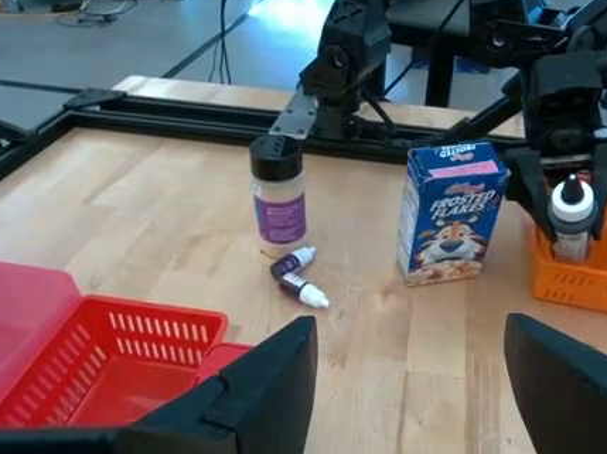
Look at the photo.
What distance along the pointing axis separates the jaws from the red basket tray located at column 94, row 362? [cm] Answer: 19.0 cm
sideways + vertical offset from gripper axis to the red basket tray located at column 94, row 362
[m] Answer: Left by 0.211 m, then down by 0.137 m
